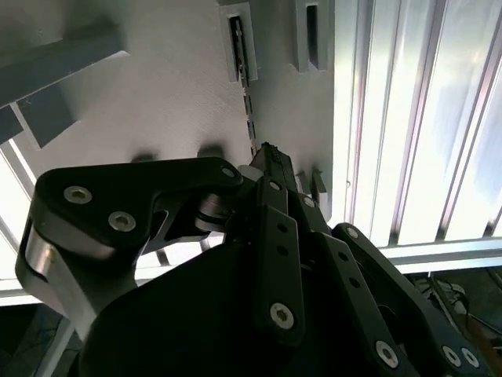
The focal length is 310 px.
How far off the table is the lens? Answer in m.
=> The camera is at 0.188 metres.
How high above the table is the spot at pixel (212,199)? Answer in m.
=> It's 0.099 metres up.
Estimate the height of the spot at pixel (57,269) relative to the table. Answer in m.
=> Its height is 0.135 metres.
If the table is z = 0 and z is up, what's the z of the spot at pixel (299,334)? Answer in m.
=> It's 0.152 metres up.
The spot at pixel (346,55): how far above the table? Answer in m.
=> Its height is 0.000 metres.
